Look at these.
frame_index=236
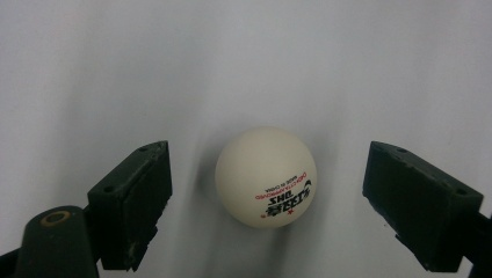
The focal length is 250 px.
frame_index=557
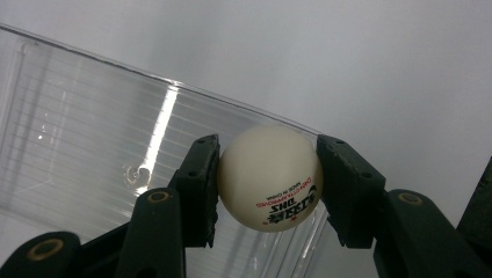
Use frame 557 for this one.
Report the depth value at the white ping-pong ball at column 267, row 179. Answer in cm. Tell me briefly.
Close to 7.7 centimetres.
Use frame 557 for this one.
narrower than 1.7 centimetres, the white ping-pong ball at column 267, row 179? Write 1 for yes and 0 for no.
0
